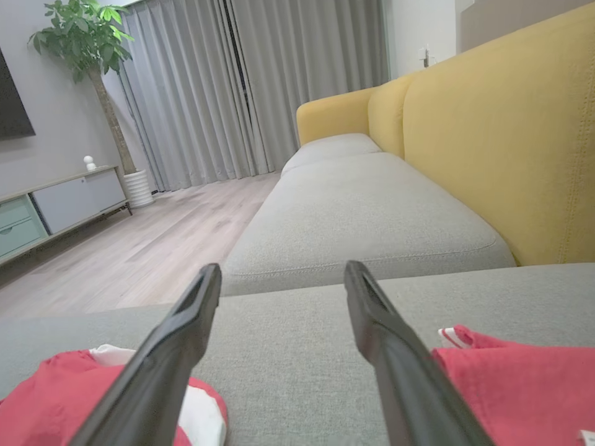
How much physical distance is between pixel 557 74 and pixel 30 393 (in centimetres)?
72.3

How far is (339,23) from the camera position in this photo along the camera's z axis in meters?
3.229

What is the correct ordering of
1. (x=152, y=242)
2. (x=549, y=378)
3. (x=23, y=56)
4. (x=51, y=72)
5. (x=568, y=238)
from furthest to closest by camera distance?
1. (x=51, y=72)
2. (x=23, y=56)
3. (x=152, y=242)
4. (x=568, y=238)
5. (x=549, y=378)

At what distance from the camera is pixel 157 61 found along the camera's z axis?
347.8 centimetres

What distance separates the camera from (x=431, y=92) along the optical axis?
1050 millimetres

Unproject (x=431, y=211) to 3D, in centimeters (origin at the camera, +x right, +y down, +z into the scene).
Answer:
(28.0, -2.3, 66.1)

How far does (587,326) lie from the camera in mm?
273

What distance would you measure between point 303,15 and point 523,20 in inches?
106.11

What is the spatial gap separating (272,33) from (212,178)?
1.713 m

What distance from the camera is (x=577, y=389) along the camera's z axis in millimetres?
178

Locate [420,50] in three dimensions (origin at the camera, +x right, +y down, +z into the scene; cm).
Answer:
(79.9, -112.3, 210.7)

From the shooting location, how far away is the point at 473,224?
0.596 m

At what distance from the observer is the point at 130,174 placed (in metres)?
3.063

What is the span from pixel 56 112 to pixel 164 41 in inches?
57.18

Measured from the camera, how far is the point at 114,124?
9.951 feet

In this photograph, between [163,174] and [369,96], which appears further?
[163,174]

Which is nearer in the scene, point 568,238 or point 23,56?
point 568,238

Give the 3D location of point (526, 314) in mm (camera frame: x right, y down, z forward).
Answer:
(224, 90, 300)

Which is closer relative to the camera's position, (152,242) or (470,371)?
(470,371)

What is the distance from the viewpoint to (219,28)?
3.325 meters

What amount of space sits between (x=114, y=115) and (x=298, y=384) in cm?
356.4

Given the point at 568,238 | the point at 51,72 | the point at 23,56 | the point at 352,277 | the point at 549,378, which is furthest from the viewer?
the point at 51,72

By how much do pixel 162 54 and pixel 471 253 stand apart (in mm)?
3944
